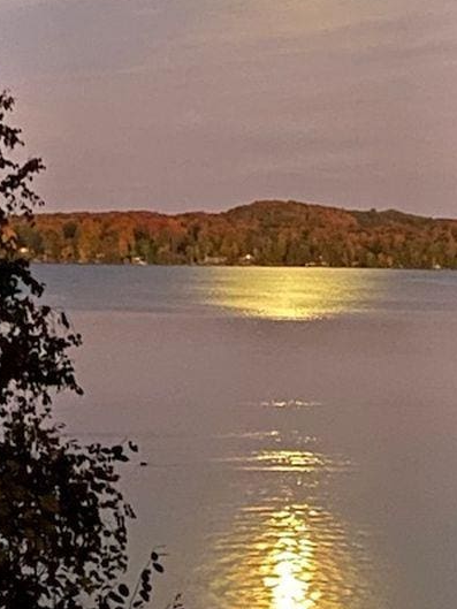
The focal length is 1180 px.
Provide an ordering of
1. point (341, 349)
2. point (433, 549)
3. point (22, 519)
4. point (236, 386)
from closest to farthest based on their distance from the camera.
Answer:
point (22, 519)
point (433, 549)
point (236, 386)
point (341, 349)

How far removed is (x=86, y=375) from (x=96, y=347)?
13106mm

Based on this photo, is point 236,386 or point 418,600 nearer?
point 418,600

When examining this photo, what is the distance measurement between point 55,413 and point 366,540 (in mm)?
13465

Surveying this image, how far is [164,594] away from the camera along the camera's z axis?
1446 centimetres

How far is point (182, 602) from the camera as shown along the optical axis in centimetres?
1421

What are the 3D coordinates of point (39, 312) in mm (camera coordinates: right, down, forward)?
(-1165, 51, 7325)

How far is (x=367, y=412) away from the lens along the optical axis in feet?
110

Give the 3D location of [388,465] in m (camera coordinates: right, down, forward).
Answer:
(3.41, 3.43, 25.06)

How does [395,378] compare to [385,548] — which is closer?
[385,548]

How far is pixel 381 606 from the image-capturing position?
14.8m

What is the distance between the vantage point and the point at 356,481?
23.1m

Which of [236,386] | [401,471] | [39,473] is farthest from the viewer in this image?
[236,386]

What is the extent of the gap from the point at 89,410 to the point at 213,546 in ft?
50.1

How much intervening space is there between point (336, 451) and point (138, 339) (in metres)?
33.6

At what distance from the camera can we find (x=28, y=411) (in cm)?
746

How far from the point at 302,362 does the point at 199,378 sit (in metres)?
8.90

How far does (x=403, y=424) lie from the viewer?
3146 centimetres

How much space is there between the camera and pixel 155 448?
26.1 metres

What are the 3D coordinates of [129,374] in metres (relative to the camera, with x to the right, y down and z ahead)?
(-3.48, 2.47, 41.63)

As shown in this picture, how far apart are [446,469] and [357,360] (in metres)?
25.7

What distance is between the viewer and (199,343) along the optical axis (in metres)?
57.3

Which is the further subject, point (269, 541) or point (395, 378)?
point (395, 378)
